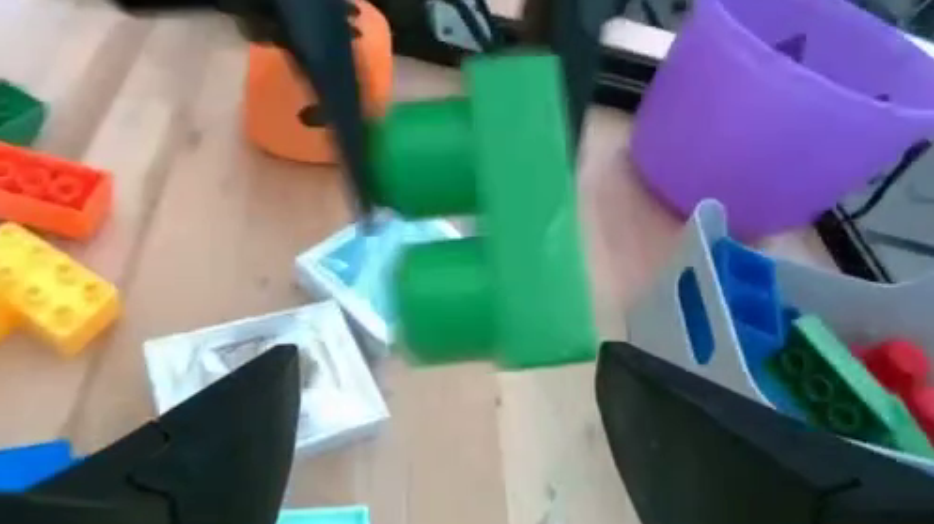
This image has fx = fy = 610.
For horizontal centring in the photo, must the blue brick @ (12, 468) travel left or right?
right
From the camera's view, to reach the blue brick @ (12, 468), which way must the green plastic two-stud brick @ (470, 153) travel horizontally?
left
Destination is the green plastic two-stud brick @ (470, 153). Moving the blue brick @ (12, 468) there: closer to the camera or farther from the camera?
closer
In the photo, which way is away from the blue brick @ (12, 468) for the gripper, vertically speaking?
up
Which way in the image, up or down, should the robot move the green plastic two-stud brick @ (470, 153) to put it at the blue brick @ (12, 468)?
down
